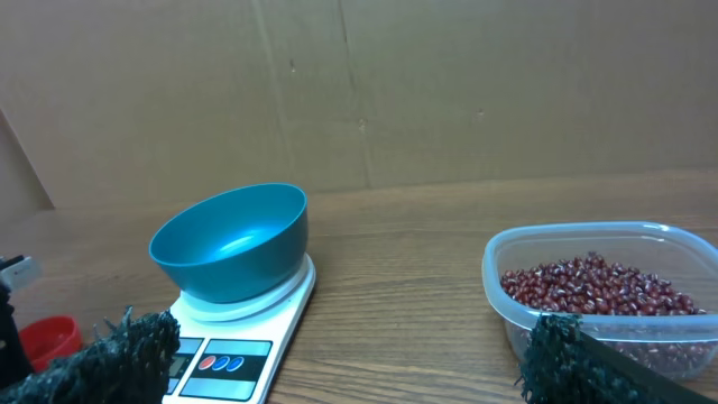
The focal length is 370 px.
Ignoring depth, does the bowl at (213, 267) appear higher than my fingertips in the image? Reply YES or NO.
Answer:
YES.
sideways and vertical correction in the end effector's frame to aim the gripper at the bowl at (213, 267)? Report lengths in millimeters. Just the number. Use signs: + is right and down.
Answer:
[-126, 115]
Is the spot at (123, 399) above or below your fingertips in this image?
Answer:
Below.
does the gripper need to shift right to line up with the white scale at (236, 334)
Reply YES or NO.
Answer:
NO.
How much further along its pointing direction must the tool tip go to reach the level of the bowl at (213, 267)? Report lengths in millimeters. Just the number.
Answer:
193
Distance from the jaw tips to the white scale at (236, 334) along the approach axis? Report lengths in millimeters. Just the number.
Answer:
189
